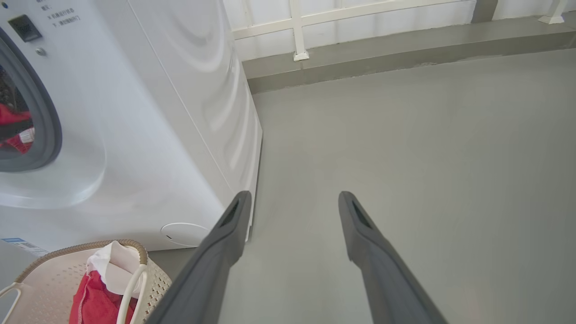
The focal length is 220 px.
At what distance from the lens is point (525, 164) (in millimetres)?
508

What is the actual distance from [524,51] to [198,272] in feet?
4.58

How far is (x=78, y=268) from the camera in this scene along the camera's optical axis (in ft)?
1.36

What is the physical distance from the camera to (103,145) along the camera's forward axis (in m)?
0.28

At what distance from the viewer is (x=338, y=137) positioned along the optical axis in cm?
70.1

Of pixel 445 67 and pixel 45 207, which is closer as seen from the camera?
pixel 45 207

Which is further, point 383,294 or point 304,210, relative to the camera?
point 304,210

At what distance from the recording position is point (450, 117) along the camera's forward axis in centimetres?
67.2

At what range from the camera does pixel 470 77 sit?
0.80m

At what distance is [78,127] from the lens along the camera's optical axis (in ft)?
0.90

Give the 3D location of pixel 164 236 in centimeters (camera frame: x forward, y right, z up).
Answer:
(44.6, -25.0, -11.1)

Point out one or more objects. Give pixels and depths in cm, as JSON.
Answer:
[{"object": "white railing", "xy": [297, 27], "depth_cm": 92.9}]

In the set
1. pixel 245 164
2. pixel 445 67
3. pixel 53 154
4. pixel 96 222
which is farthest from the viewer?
pixel 445 67

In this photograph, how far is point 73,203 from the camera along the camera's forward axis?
0.36 metres

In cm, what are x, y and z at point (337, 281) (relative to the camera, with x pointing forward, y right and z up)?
(41.6, 9.3, -18.9)

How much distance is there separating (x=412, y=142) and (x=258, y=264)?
0.53m

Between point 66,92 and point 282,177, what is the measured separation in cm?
46.1

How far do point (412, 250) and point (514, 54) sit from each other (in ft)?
3.46
